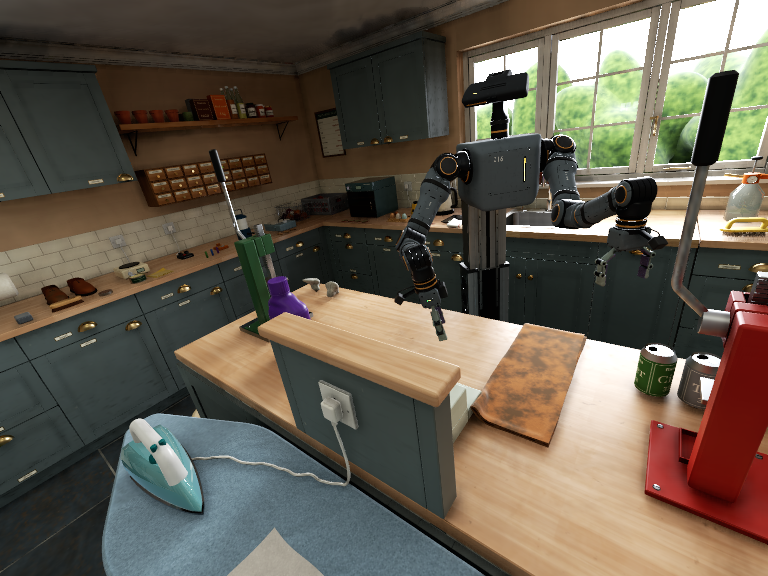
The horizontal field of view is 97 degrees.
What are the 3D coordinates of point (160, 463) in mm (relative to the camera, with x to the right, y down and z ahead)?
(-452, 355, 689)

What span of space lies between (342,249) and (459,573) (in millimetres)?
2844

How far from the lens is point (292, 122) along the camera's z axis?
349.1 cm

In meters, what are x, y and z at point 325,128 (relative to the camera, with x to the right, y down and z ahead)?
(-0.602, -1.641, 3.506)

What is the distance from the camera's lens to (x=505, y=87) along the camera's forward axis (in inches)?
43.53

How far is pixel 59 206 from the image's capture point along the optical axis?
222.6 centimetres

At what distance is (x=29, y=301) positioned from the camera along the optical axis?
2105 mm

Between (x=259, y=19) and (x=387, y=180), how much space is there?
140.8cm

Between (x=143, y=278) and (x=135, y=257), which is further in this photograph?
(x=135, y=257)

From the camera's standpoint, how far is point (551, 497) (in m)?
0.61

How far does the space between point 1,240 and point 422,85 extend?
9.321 feet

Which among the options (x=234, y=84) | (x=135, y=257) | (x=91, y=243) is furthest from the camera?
(x=234, y=84)

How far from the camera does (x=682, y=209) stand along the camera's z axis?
206.9 cm

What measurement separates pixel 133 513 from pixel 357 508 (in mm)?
486

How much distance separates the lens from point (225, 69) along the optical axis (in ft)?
9.50

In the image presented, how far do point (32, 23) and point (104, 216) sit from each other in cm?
109.1

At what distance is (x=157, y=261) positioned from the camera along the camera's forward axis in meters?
2.62

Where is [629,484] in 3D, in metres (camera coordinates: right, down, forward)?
(0.443, 0.355, 0.615)

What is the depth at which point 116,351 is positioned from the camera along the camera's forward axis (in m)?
2.09

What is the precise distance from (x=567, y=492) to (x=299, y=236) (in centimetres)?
278.4

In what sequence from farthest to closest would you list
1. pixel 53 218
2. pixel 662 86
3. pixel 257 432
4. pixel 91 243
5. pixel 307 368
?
1. pixel 91 243
2. pixel 53 218
3. pixel 662 86
4. pixel 257 432
5. pixel 307 368

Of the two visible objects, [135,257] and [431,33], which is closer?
[431,33]
